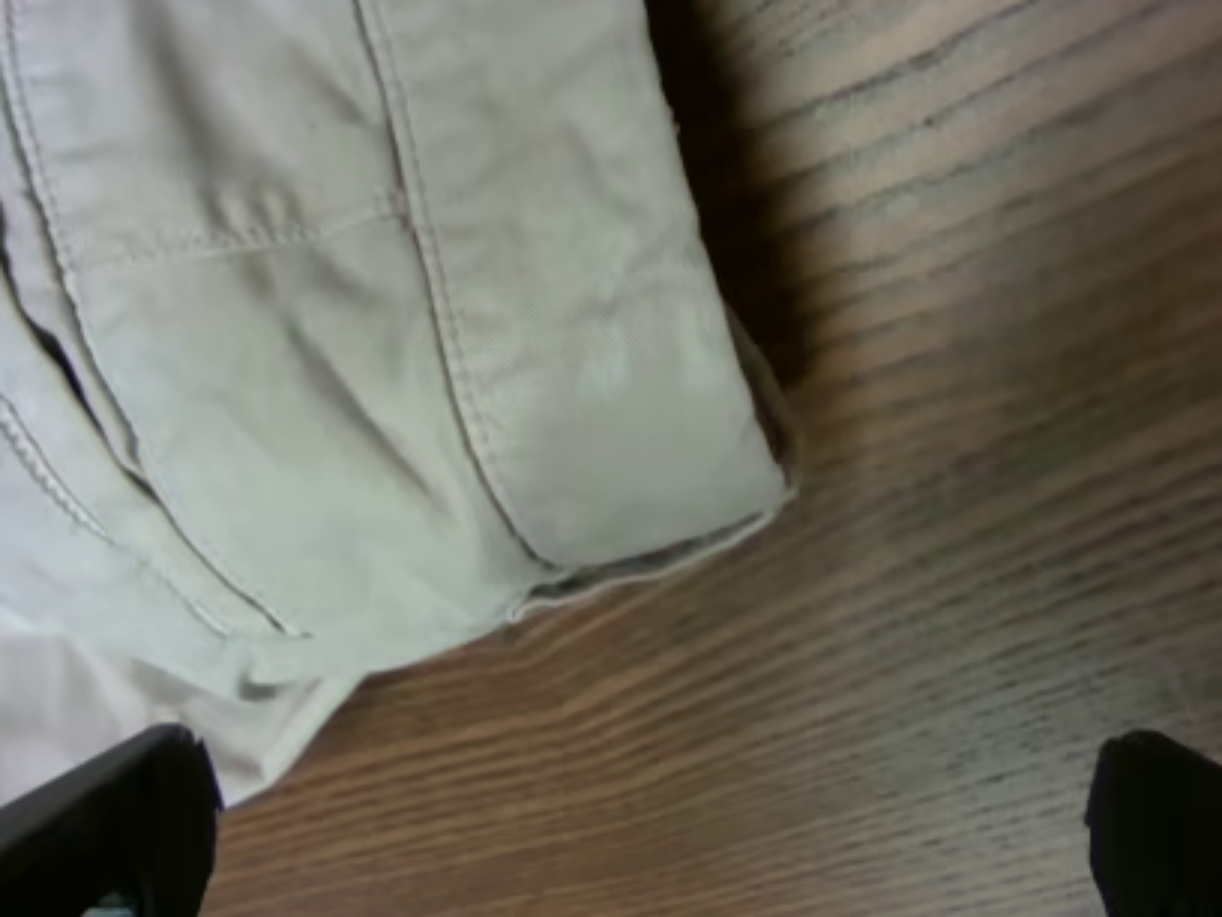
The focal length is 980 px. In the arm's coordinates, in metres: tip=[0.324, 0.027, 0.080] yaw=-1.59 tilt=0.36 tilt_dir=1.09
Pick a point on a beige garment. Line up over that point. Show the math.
Beige garment: pixel (256, 262)
Where the gripper would land: (809, 492)
Gap right in the picture ≈ -0.093 m
Gap up in the picture ≈ 0.040 m
Picture right, in the arm's axes = (cos(yaw), sin(yaw)) = (cos(-1.59), sin(-1.59)) = (-0.019, -1.000)
Picture up, in the arm's axes = (-sin(yaw), cos(yaw)) = (1.000, -0.019)
Move = gap right × picture right + gap up × picture up = -0.093 × (-0.019, -1.000) + 0.040 × (1.000, -0.019) = (0.042, 0.092) m
Target = tip + move = (0.324, 0.027) + (0.042, 0.092) = (0.366, 0.119) m
Distance to move = √(0.042² + 0.092²) = 0.101 m
Lined up before the move (within 0.02 m)? 0.101 ≥ 0.02, so no
